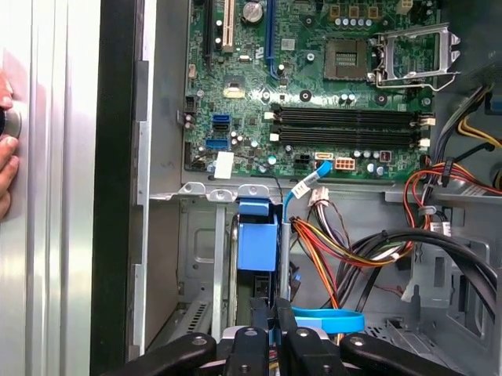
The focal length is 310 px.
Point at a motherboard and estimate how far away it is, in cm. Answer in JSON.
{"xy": [299, 84], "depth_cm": 30.6}
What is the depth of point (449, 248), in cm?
22.7
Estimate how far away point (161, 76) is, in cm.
24.9
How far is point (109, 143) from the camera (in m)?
0.16
